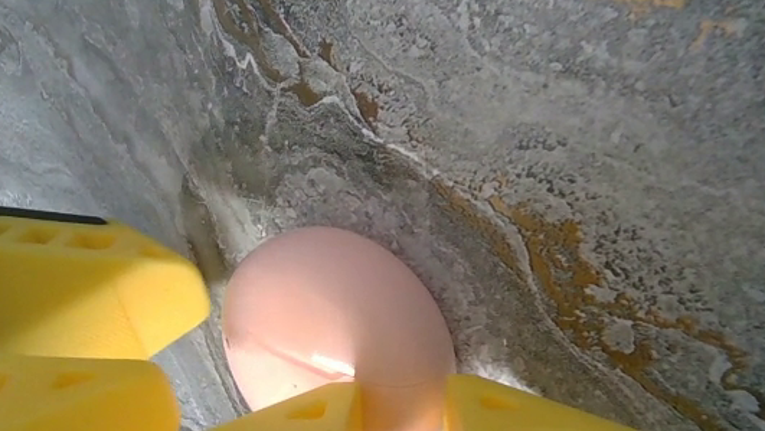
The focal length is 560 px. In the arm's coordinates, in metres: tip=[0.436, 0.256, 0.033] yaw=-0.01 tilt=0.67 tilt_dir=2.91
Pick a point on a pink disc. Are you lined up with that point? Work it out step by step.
Pink disc: pixel (323, 319)
Going straight down, the gripper lands at: (403, 402)
Error right in the image ~ -0.012 m
Error up in the image ~ 0.015 m
Image right, in the arm's axes = (cos(yaw), sin(yaw)) = (cos(-0.01), sin(-0.01)) = (1.000, -0.010)
Image up, in the arm's axes = (-sin(yaw), cos(yaw)) = (0.010, 1.000)
Move = error right * image right + error up * image up = -0.012 * (1.000, -0.010) + 0.015 * (0.010, 1.000) = (-0.012, 0.015) m
New position = tip + move = (0.436, 0.256) + (-0.012, 0.015) = (0.424, 0.271) m
Distance to move = sqrt((-0.012)**2 + 0.015**2) = 0.019 m
Lined up (within 0.02 m)? 0.019 < 0.02, so yes
